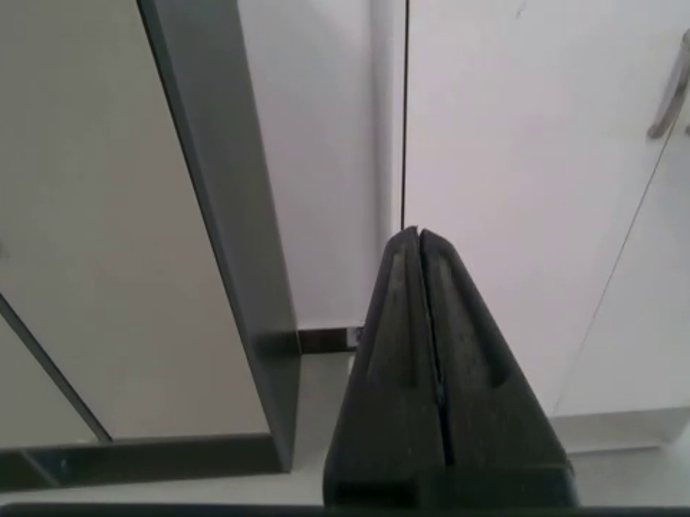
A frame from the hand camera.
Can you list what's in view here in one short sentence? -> There is a black gripper, white doors with a metal handle, a grey-framed cabinet with pale panels, and a light floor.
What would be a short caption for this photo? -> Black gripper facing cabinet doors
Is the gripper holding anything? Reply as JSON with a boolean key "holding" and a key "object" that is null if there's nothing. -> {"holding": false, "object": null}
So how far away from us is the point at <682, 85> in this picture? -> 42.7 cm
